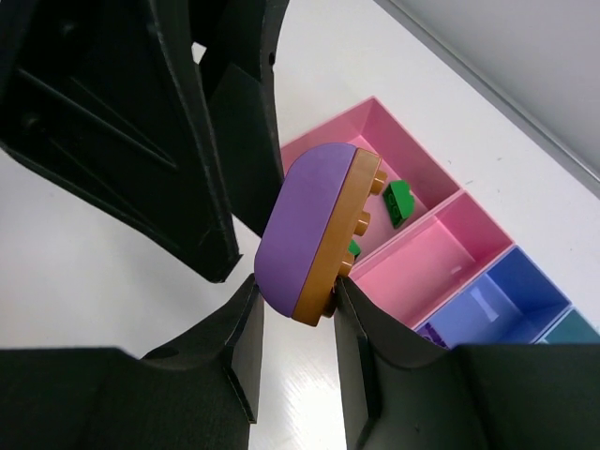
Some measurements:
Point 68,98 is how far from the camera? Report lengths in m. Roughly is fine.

0.10

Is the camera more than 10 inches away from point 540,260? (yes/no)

yes

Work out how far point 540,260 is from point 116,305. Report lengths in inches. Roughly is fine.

19

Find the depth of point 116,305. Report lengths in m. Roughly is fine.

0.37

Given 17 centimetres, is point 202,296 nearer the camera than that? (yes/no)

no

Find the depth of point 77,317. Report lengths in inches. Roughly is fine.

14

